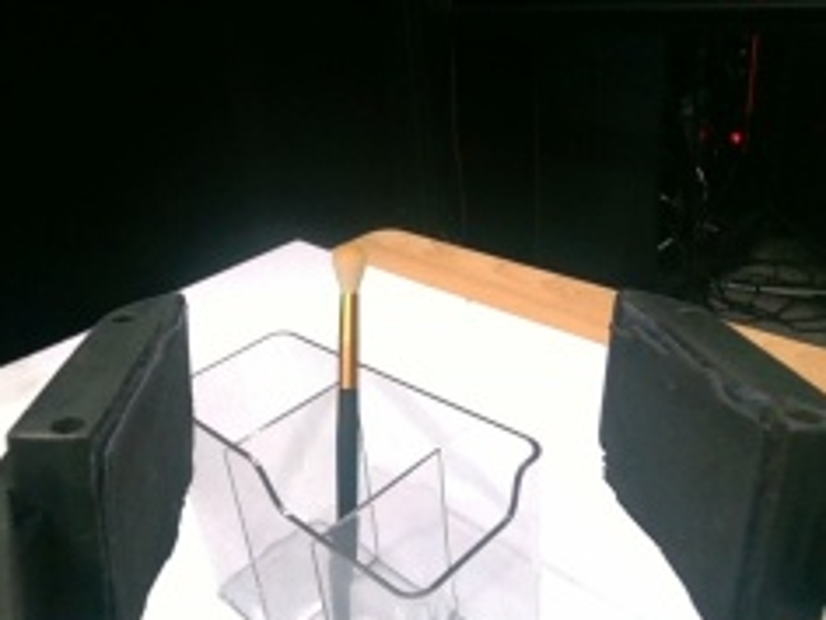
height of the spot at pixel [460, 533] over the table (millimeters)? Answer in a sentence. Its height is 50 millimeters.
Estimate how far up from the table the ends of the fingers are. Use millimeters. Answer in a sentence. The drop is 192 millimeters.
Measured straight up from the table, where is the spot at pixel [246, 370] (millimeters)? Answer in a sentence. It's 96 millimeters up.
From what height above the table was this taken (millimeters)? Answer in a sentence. The camera is at 249 millimeters.
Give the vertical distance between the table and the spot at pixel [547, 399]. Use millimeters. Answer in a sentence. It's 0 millimeters up.
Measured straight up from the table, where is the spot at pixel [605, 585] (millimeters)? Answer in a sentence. It's 0 millimeters up.
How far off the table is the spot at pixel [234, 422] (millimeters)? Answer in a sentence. Its height is 80 millimeters.
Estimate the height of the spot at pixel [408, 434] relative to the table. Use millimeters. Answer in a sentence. Its height is 83 millimeters.
